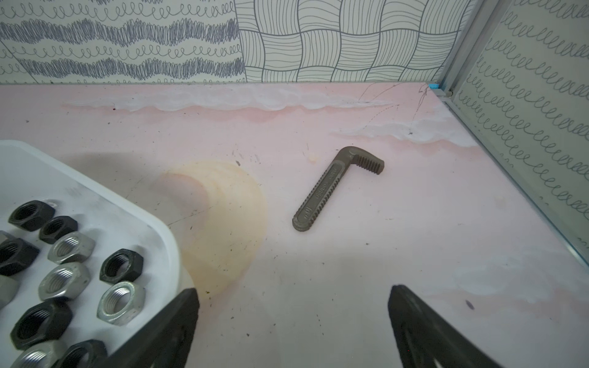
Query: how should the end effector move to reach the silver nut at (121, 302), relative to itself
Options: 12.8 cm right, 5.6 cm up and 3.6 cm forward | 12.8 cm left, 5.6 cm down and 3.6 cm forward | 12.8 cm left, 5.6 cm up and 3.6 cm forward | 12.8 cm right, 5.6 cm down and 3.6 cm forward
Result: 12.8 cm left, 5.6 cm down and 3.6 cm forward
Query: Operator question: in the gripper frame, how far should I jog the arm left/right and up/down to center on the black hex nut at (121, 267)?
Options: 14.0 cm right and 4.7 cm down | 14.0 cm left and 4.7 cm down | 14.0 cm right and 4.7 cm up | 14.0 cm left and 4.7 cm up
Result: 14.0 cm left and 4.7 cm down
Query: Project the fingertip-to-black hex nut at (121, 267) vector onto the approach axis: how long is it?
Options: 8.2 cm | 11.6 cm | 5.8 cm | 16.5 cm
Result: 5.8 cm
